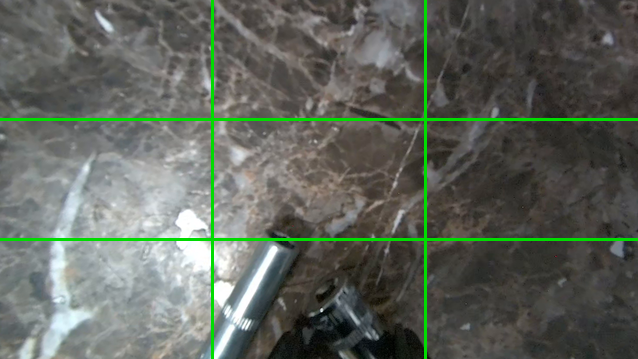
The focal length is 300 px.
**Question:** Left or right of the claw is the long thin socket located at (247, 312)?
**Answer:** Left, I think.

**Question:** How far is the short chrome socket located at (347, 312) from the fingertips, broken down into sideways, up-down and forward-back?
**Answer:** Estimate: 0.0 cm to the right, 1.2 cm up and 0.0 cm back.

